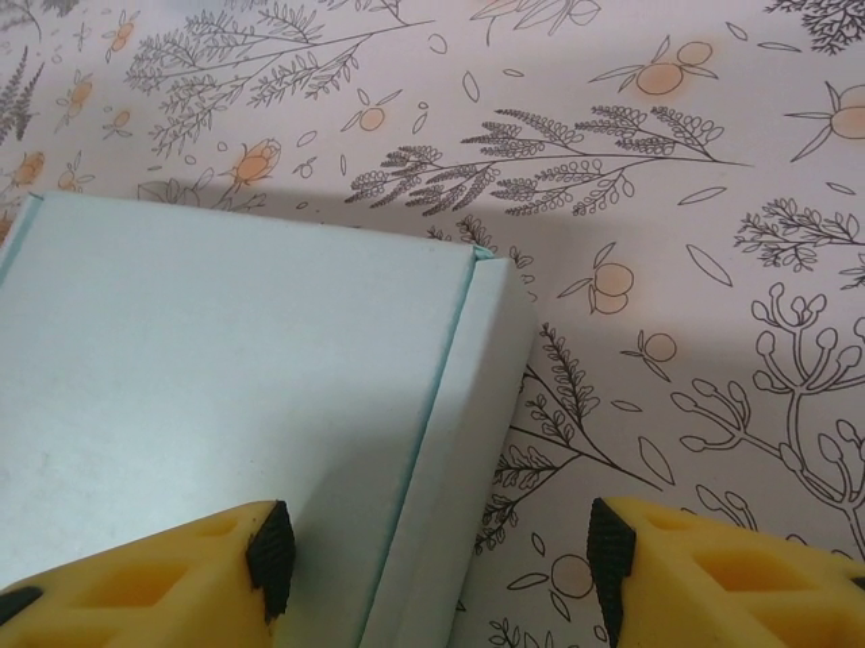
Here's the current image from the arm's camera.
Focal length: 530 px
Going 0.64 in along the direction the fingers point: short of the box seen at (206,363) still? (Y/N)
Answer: Y
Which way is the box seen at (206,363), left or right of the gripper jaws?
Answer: left
